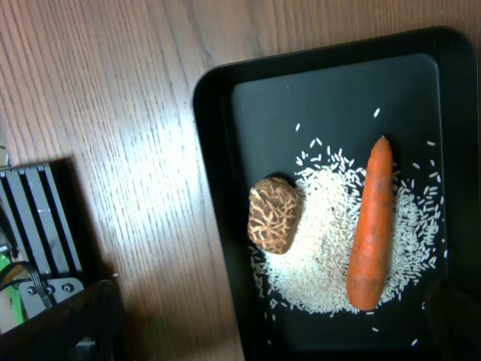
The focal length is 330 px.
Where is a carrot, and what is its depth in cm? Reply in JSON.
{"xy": [368, 259], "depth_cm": 24.9}
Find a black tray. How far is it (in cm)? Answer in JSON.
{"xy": [404, 73], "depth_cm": 23.7}
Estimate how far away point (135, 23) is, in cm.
26.0
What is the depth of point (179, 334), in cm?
33.0
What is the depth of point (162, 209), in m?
0.296
